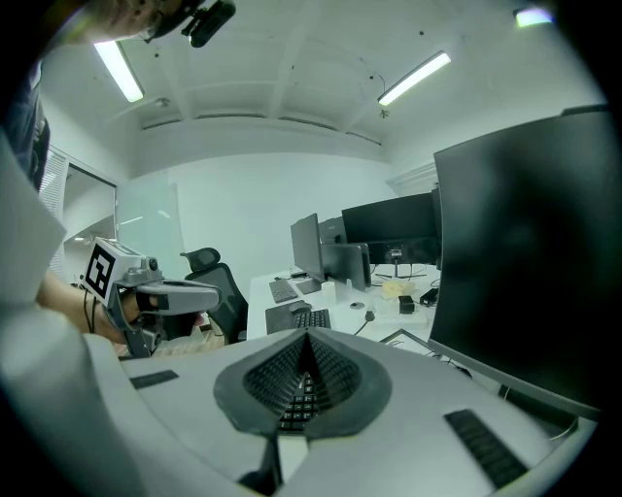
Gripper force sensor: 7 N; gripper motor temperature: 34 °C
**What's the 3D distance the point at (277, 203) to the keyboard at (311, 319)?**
roughly 1.8 metres

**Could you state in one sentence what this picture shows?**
The picture shows a fisheye view from a gripper in a white-walled office, with computer monitors and keyboards on a desk and a person's arm beside a marked grey device on the left.

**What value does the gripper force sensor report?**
7 N

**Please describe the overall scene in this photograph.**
The wide-angle view shows an office with white walls, ceiling lights, and a desk holding several monitors and keyboards. A dark gripper with a textured inner surface is in the foreground, and at the left a person's arm is beside a grey device bearing a black-and-white square marker. A black office chair stands behind that device.

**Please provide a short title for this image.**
Gripper view of an office workspace

